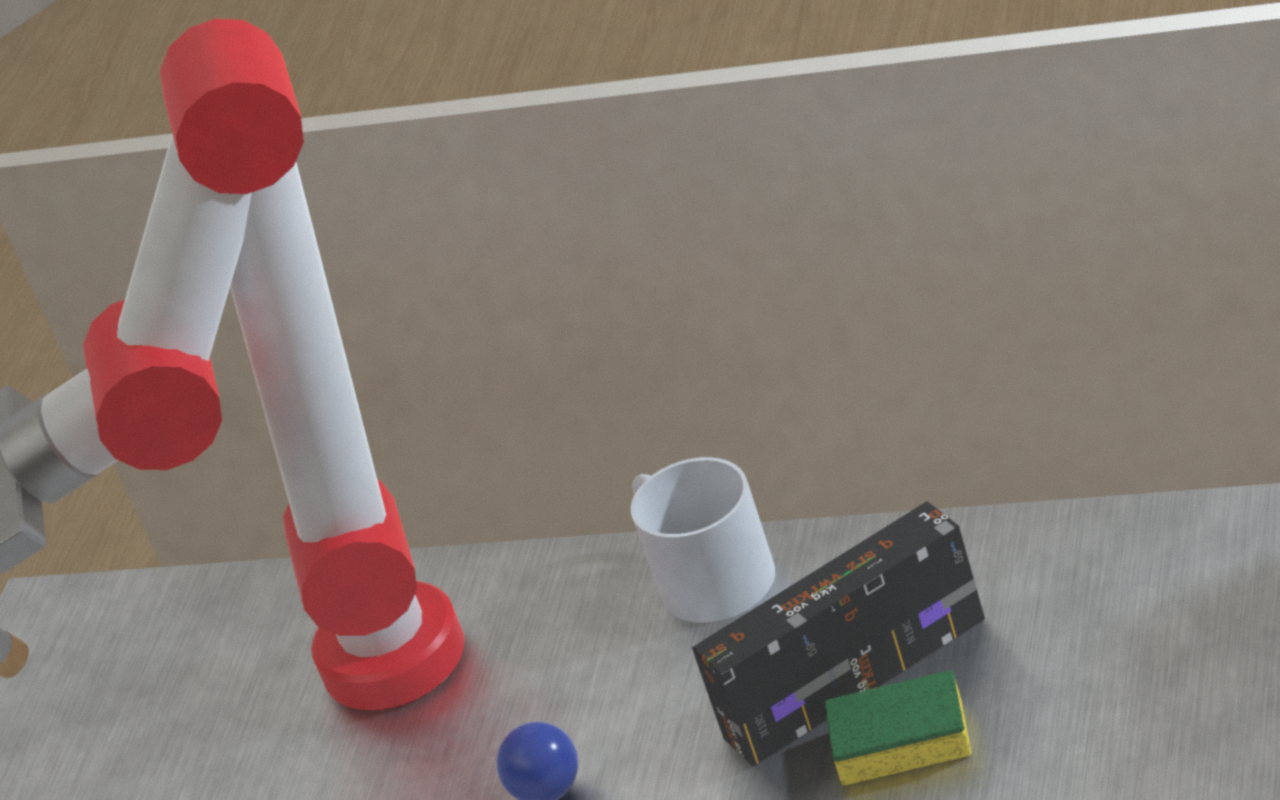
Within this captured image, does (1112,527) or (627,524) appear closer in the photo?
(1112,527)

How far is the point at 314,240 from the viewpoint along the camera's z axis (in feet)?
7.791

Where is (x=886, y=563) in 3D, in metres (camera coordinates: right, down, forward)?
(0.168, 0.111, 2.392)

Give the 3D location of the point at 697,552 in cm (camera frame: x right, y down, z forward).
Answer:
(4.1, 10.8, 249.2)

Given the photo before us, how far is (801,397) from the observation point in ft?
9.244

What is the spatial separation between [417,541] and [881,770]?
29.55 inches

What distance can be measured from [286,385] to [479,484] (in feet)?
1.836

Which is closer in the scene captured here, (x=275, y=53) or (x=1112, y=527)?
(x=275, y=53)

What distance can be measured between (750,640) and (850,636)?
7.5 centimetres

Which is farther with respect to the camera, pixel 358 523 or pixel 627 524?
pixel 627 524

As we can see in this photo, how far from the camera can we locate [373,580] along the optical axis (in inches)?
98.10

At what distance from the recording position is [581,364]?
2841 millimetres

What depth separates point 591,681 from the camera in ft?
8.255

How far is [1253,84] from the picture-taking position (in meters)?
2.543

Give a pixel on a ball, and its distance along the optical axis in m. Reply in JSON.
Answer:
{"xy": [537, 762], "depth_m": 2.392}

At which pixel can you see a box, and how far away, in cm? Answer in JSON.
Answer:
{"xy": [839, 632], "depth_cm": 238.9}

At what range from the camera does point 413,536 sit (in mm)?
3002

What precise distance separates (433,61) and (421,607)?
259.9cm

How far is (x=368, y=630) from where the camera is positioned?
2515mm
